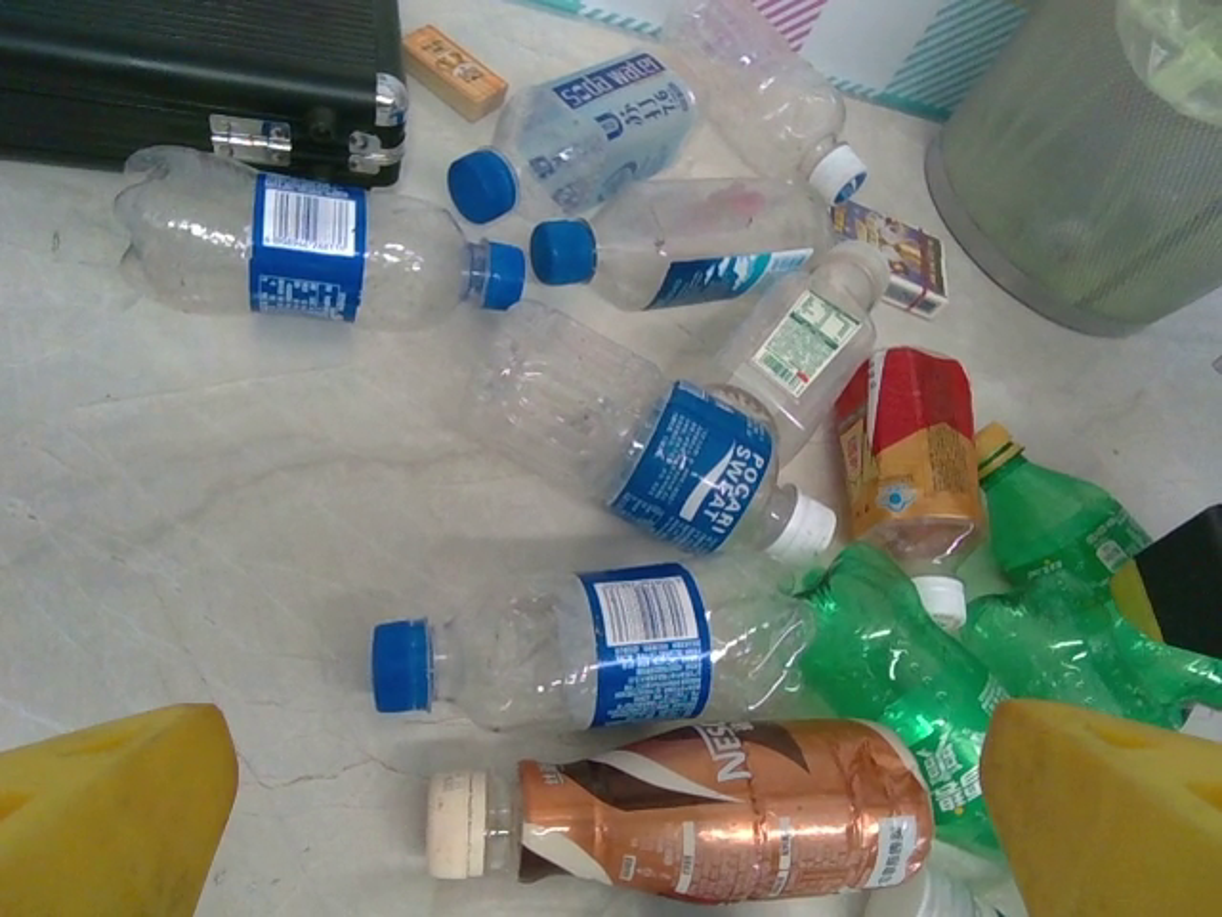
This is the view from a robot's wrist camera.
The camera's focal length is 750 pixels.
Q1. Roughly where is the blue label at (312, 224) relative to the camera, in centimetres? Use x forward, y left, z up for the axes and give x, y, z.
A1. (28.7, 11.1, 9.1)

